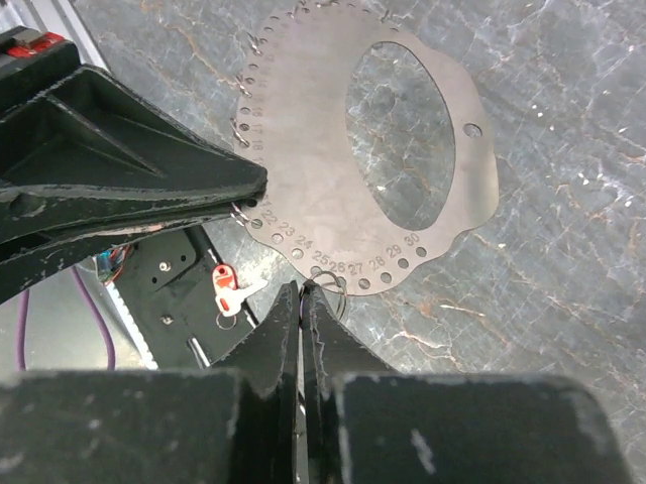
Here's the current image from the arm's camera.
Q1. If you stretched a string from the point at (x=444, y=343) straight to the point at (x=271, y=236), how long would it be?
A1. Approximately 0.238 metres.

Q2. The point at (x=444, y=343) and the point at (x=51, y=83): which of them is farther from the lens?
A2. The point at (x=444, y=343).

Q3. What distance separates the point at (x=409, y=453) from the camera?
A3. Approximately 0.029 metres.

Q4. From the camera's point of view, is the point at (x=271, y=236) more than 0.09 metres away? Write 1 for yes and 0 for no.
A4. 1

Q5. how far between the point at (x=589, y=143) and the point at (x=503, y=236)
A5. Approximately 0.091 metres.

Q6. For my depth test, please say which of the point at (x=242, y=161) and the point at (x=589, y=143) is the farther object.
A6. The point at (x=589, y=143).

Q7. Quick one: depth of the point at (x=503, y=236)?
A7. Approximately 0.344 metres.

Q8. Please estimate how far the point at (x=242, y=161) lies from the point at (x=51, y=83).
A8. Approximately 0.072 metres.

